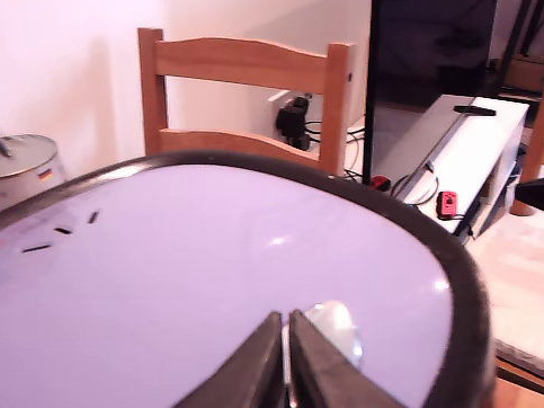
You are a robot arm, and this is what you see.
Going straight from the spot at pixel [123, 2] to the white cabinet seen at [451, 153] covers 91.0 centimeters.
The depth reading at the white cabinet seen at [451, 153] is 133.5 centimeters.
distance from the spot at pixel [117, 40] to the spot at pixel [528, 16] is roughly 188.7 centimeters
